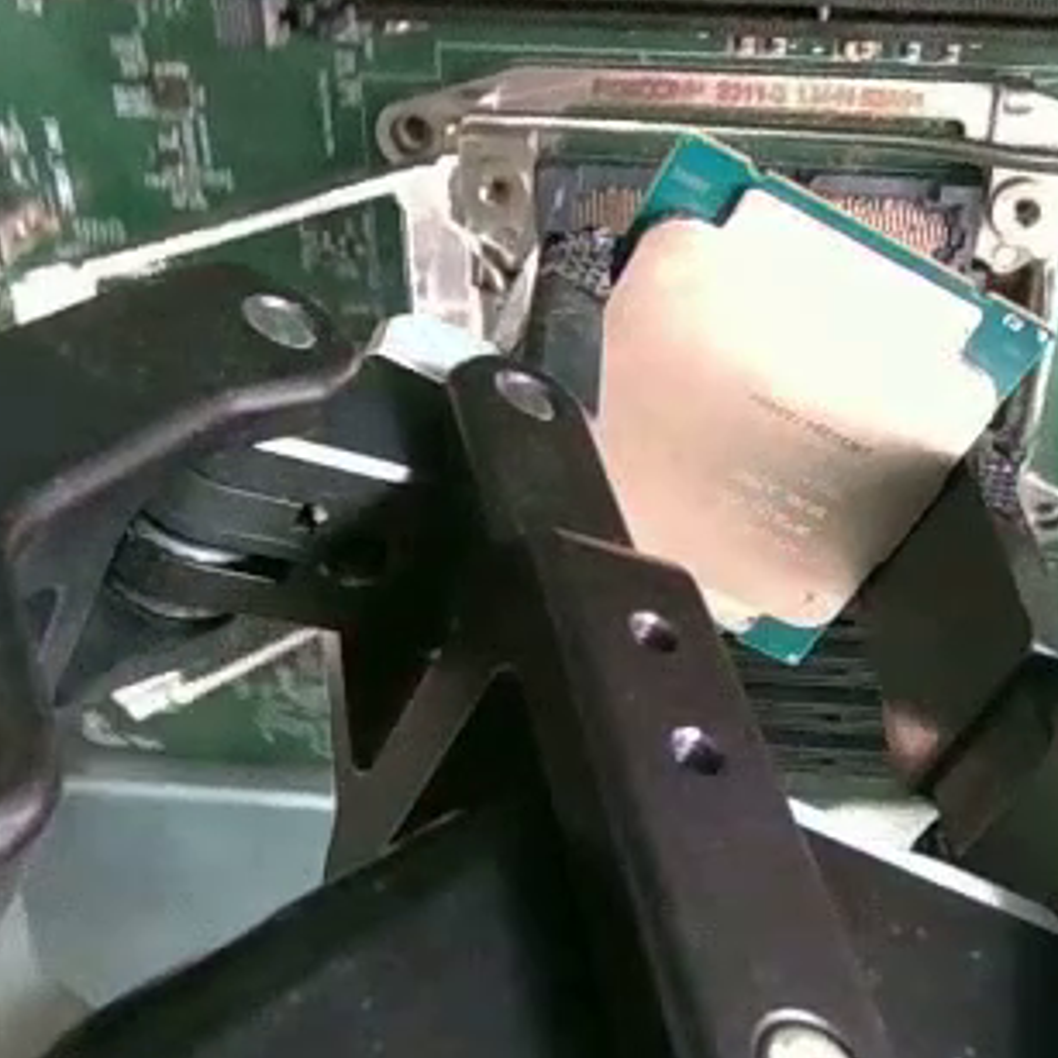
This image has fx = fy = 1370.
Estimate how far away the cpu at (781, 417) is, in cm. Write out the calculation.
Physical span ≈ 4.1 cm
Opposite edges: (605, 314), (929, 505)
Span in the image = √((929 - 605)² + (505 - 314)²) = 376 px
Depth = focal length × physical span / span in the image = 1370 × 4.1 / 376 = 14.9 cm
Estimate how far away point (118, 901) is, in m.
0.226
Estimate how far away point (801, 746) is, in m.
0.236
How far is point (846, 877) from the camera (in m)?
0.085
